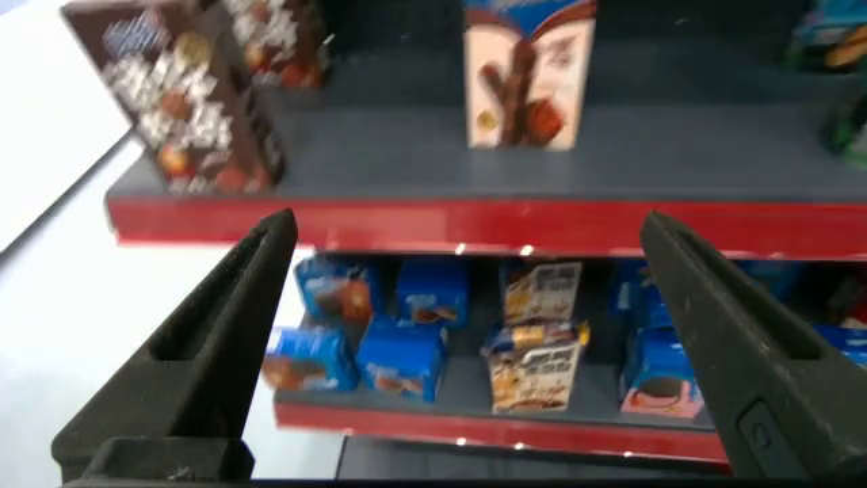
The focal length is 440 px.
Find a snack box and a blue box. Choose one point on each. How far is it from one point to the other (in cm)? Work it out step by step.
Snack box: at (431, 292), depth ~ 69.0 cm
Blue box: at (308, 363), depth ~ 62.6 cm
Gap in the image plane ~ 20.0 cm
Depth gap = 69.0 - 62.6 = 6.4 cm
Distance = sqrt(gap in the image plane**2 + depth gap**2) = sqrt(20.0**2 + 6.4**2) = 21.0 cm
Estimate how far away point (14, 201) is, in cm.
196.4
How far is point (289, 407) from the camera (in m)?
0.664
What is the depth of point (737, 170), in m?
0.330
